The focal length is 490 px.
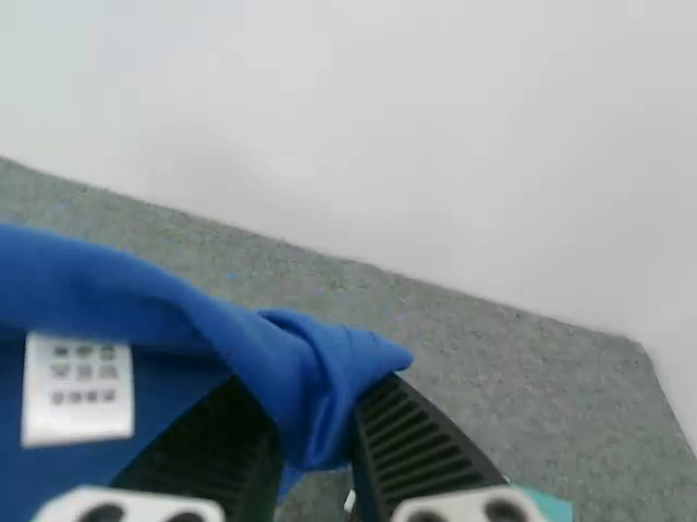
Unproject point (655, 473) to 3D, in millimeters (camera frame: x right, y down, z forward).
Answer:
(299, 214, 496)

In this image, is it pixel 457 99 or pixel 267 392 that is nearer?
pixel 267 392

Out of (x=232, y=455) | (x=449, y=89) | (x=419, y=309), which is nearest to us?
(x=232, y=455)

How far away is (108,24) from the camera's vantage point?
0.474 meters

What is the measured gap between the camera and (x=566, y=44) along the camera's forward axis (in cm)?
44.1

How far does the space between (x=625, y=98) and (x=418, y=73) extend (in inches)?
7.77

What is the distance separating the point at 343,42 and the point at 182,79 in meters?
0.172

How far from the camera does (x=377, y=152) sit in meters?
0.527

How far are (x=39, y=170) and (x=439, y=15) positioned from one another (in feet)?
1.556

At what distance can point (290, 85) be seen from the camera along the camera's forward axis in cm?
48.9

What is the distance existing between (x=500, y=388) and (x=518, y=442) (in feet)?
0.193

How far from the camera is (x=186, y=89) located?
50.8 centimetres

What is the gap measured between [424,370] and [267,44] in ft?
1.165

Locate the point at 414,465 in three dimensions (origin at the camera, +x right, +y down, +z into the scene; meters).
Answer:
(0.010, 0.037, 0.088)

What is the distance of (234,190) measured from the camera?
0.575 metres

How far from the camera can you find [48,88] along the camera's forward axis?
1.698 ft

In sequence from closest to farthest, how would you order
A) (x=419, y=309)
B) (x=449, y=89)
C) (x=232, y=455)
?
(x=232, y=455), (x=449, y=89), (x=419, y=309)

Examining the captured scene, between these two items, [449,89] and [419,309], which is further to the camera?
[419,309]

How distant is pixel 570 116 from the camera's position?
483 millimetres

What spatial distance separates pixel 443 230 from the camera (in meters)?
0.582

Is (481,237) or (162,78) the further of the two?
(481,237)

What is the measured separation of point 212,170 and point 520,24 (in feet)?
1.147

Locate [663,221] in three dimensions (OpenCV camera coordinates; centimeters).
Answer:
(33.8, -4.5, 54.7)
